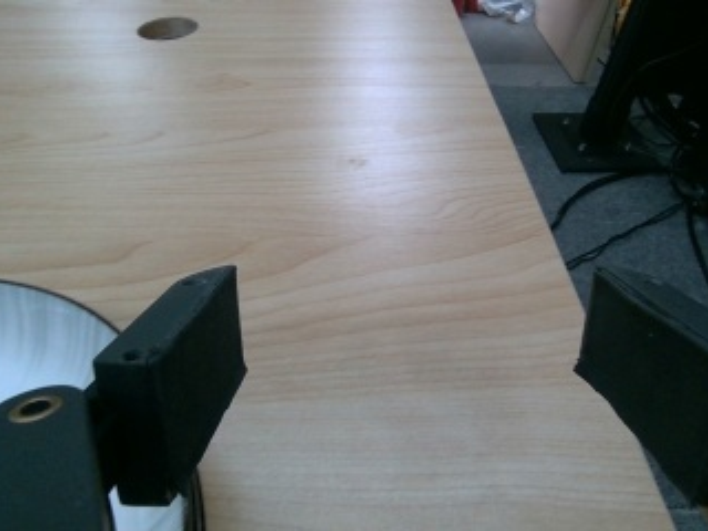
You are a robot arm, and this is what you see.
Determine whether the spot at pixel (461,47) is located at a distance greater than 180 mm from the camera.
yes
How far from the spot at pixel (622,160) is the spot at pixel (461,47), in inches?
approx. 45.2 in
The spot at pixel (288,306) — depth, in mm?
approx. 208 mm
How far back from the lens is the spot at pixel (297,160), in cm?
approx. 27.9 cm
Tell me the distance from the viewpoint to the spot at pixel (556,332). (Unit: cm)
approx. 19.5 cm
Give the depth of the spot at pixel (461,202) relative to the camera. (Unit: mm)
approx. 252 mm
